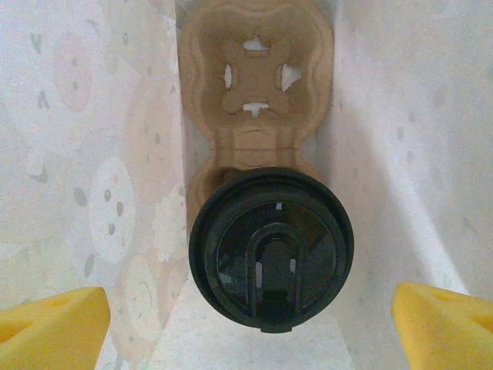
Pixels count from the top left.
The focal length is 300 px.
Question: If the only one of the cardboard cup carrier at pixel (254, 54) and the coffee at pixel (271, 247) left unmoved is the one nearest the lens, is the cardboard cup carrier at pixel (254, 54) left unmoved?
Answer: no

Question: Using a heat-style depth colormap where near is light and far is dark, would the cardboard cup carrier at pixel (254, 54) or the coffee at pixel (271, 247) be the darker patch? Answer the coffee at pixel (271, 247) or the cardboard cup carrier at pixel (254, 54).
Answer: the cardboard cup carrier

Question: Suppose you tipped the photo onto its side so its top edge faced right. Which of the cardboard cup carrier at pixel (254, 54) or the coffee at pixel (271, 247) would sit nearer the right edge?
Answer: the cardboard cup carrier

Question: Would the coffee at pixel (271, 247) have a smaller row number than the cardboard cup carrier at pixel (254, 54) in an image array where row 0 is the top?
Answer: no

